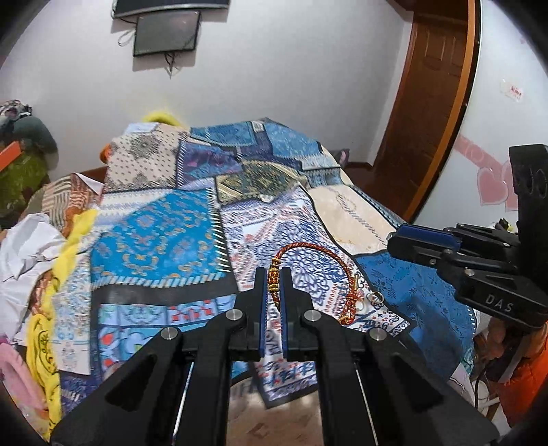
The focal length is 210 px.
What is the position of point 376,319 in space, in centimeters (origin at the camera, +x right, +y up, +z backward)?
(11.6, -11.1, -20.0)

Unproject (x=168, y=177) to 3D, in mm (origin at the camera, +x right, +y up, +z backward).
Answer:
(-291, 120, -518)

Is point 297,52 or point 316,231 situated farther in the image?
point 297,52

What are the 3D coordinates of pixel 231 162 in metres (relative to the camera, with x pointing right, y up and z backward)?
(-0.141, 0.191, -0.658)

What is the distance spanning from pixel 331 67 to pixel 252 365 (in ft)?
6.130

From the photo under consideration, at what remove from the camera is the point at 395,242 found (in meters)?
0.142

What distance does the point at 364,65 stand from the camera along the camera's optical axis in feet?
4.535

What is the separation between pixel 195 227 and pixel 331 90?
5.636ft

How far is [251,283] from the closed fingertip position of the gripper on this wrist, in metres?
0.134

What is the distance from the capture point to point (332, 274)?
249 mm

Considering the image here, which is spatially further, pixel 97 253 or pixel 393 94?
pixel 393 94

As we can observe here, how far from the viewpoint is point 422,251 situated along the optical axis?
0.391 feet

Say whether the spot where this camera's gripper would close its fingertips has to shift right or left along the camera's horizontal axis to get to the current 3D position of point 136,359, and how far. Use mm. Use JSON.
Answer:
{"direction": "left", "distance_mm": 46}

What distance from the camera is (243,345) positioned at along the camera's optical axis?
0.221 feet

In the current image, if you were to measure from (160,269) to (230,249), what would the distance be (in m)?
0.111

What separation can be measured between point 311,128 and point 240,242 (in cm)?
163.5

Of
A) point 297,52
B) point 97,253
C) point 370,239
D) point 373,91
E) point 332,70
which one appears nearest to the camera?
point 97,253

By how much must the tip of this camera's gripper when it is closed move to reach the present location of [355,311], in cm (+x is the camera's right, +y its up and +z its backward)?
(9.4, -7.0, -8.4)

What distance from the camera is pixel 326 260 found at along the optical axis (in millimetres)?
271

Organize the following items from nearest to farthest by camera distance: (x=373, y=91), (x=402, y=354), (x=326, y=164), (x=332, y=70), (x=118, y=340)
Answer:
(x=402, y=354) < (x=118, y=340) < (x=326, y=164) < (x=332, y=70) < (x=373, y=91)

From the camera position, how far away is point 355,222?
0.387 m

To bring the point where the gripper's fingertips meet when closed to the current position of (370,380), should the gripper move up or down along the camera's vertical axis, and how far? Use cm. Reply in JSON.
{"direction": "down", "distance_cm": 2.0}

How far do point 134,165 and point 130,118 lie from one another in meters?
0.957

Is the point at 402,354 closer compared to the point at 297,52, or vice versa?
the point at 402,354

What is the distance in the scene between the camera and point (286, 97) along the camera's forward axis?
1412mm

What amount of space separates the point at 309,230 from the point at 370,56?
2.003 metres

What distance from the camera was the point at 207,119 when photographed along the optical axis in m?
1.302
